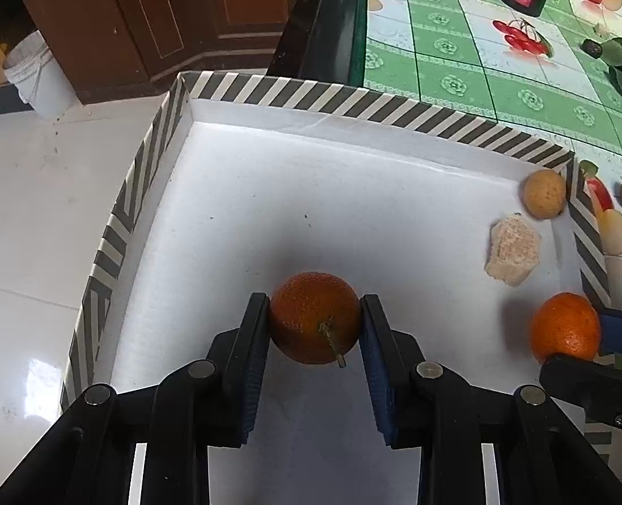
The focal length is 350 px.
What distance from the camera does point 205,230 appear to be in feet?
0.513

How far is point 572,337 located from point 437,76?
0.668ft

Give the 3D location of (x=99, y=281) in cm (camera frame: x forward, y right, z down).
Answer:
(11.2, -7.8, 1.2)

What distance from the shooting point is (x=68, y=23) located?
2.699 feet

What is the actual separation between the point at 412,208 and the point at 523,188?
0.078m

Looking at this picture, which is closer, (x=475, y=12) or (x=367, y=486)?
(x=367, y=486)

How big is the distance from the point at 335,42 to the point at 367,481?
27.2cm

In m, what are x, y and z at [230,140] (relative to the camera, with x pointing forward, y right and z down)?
(0.175, -0.043, -0.059)

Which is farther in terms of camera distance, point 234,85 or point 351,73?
point 351,73

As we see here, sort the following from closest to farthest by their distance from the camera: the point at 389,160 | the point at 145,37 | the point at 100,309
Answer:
1. the point at 100,309
2. the point at 389,160
3. the point at 145,37

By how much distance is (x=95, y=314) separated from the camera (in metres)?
0.111

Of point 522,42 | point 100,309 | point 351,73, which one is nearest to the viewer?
point 100,309

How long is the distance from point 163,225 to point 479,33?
0.311 m

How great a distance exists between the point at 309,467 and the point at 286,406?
0.095ft

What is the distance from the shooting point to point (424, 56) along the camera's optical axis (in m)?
0.232

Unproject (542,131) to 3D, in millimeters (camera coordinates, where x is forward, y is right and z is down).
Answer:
(205, 171, -85)

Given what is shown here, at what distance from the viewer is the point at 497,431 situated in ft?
0.215

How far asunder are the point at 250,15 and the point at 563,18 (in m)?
1.105

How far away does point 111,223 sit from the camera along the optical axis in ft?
0.378

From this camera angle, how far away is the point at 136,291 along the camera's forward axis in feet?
0.466

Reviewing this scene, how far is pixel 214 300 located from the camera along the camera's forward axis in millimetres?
146

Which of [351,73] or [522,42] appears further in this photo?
[522,42]

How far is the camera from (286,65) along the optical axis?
0.233 meters
